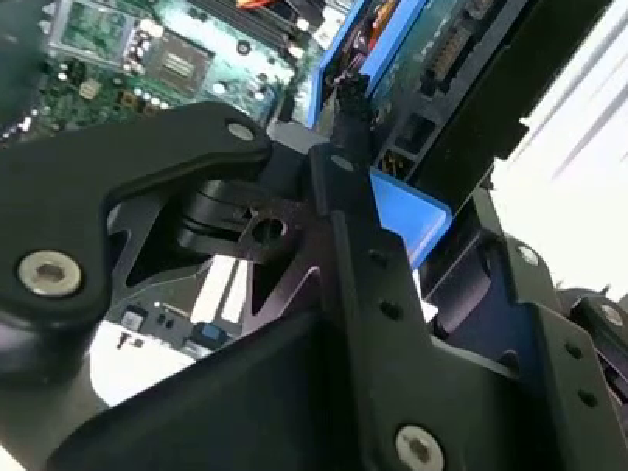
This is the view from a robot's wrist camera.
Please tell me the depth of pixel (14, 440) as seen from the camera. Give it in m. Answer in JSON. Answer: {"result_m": 0.064}
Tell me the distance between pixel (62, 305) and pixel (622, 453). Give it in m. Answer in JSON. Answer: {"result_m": 0.068}
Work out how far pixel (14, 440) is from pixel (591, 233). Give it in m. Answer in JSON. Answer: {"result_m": 0.546}
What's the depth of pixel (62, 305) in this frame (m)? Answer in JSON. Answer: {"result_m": 0.066}
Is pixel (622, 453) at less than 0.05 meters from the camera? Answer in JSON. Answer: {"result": false}
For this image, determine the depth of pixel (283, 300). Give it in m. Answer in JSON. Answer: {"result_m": 0.105}
